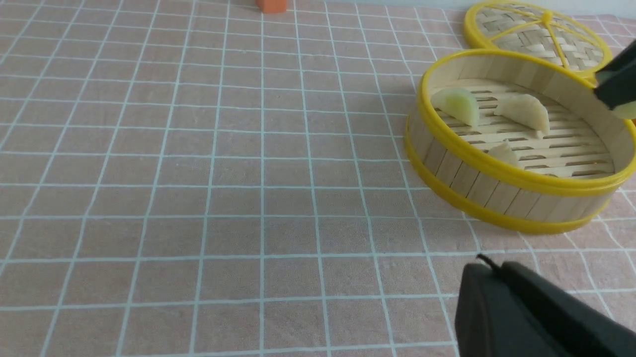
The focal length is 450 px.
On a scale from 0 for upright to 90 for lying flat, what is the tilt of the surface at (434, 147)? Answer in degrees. 0 deg
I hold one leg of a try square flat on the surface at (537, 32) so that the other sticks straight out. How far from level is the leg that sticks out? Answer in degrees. 80 deg
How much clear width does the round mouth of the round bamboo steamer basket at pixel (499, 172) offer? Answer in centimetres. 21.0 centimeters
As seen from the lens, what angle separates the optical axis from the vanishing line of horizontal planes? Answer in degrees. 46 deg
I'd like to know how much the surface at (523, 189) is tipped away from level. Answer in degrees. 87 deg
